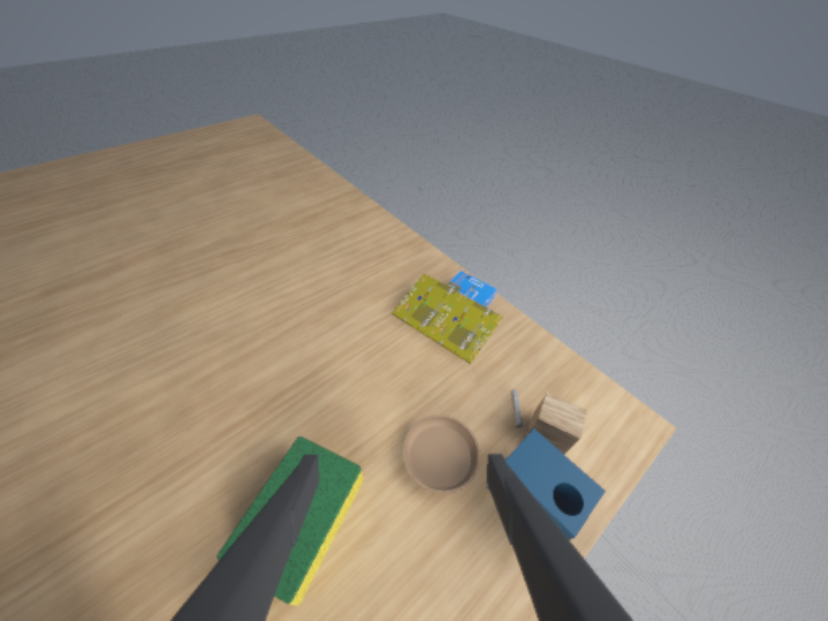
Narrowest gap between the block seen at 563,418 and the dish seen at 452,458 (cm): 5.6
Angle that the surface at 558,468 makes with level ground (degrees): 0
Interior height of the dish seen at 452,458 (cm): 1.1
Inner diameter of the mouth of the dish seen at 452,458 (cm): 7.3
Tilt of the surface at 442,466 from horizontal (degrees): 0
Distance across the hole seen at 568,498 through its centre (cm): 2.4
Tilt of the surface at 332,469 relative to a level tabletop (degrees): 0
